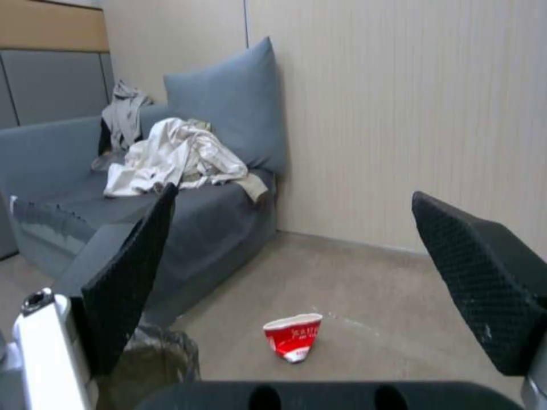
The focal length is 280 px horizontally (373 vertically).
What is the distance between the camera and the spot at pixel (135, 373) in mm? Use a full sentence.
The spot at pixel (135, 373) lies at roughly 449 mm from the camera.

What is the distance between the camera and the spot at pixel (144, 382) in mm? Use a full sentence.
The spot at pixel (144, 382) lies at roughly 450 mm from the camera.

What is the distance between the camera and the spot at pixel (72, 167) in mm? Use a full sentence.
The spot at pixel (72, 167) lies at roughly 1661 mm from the camera.

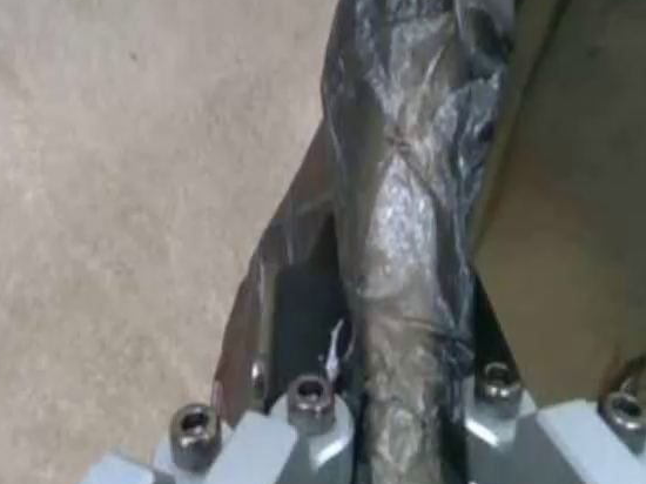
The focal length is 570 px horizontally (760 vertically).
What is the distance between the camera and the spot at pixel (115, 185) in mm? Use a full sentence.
The spot at pixel (115, 185) lies at roughly 425 mm from the camera.

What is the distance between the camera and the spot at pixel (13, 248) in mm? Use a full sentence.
The spot at pixel (13, 248) lies at roughly 371 mm from the camera.

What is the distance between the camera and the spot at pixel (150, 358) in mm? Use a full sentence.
The spot at pixel (150, 358) lies at roughly 385 mm from the camera.

